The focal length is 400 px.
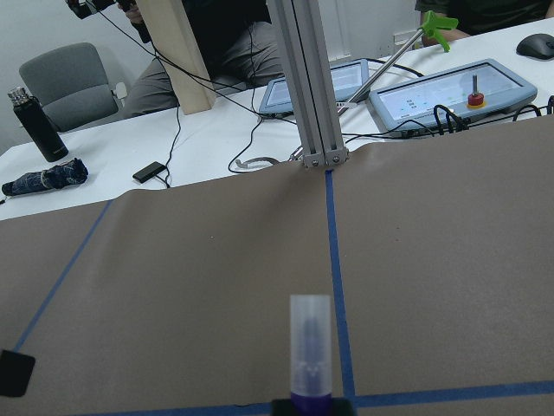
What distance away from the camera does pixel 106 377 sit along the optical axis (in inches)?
16.62

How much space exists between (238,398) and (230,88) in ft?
3.757

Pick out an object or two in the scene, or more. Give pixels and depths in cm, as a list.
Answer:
- aluminium post (303, 78): 55.0 cm
- purple pen (311, 355): 15.5 cm

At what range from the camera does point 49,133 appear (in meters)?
1.214

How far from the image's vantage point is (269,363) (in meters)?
0.385

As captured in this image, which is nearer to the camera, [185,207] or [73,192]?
[185,207]

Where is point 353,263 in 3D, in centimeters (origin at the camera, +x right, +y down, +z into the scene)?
(8.8, 6.6, 45.8)

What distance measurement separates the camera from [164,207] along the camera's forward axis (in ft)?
2.171

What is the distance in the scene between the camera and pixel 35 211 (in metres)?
1.013

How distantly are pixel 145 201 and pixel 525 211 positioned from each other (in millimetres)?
566

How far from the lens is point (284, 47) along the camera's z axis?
53.0cm

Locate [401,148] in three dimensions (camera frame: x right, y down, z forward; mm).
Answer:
(191, -89, 617)

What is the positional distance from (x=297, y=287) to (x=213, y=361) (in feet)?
0.391

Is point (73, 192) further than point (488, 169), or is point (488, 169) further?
point (73, 192)

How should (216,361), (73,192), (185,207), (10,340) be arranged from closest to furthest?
(216,361) < (10,340) < (185,207) < (73,192)

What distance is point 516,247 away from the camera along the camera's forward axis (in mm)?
417

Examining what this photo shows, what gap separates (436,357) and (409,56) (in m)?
0.996

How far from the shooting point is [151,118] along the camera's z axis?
1.331 meters
